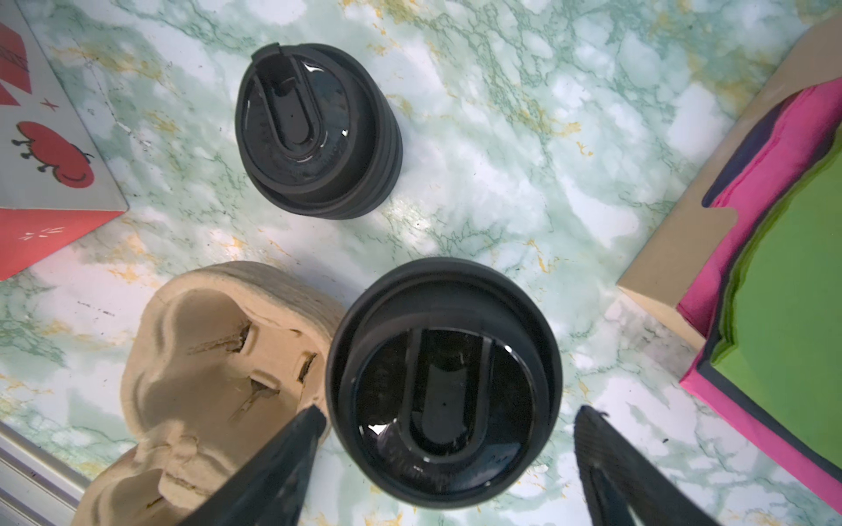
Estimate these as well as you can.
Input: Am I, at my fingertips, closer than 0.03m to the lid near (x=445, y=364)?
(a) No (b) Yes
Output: b
